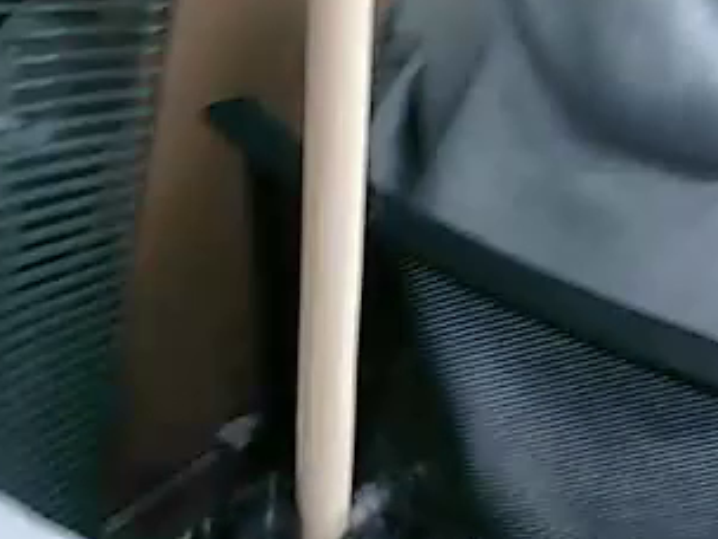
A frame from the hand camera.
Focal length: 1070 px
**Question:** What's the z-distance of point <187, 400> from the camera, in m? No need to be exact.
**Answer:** ~1.25m

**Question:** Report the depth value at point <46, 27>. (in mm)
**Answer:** ~1032mm

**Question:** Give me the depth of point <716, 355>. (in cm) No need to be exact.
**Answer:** ~53cm

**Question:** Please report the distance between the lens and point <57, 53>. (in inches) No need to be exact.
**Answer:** ~41in

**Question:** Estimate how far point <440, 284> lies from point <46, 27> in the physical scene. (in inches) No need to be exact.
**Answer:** ~24in

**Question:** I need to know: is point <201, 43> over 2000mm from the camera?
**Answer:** No

